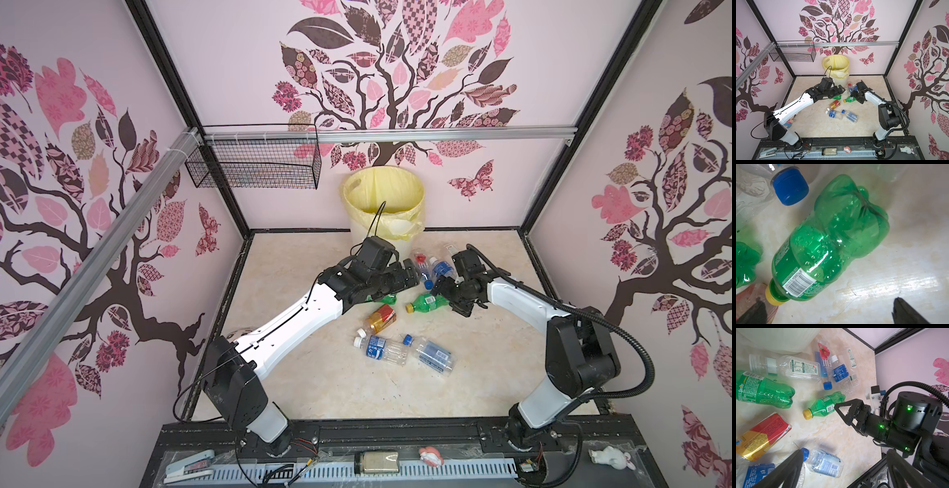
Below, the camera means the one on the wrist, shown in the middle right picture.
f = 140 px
[INFO] Aim at the yellow-capped bottle at (829, 241) image vertical direction: up
[INFO] depth of the yellow-capped bottle at (829, 241) (inches): 4.1
